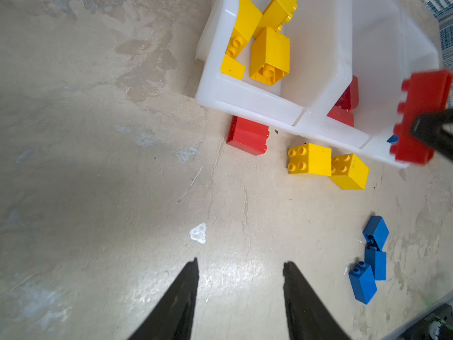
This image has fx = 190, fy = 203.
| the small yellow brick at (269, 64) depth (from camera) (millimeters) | 192 |
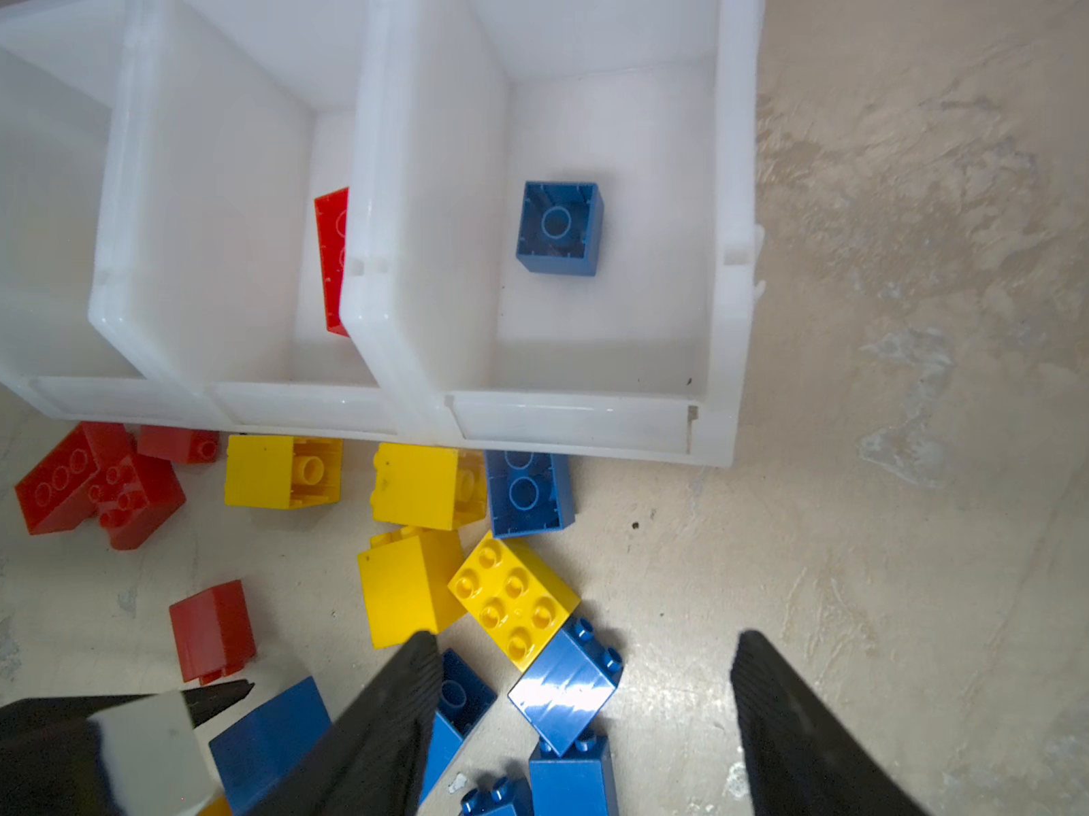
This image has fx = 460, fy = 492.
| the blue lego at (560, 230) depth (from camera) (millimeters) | 201 |
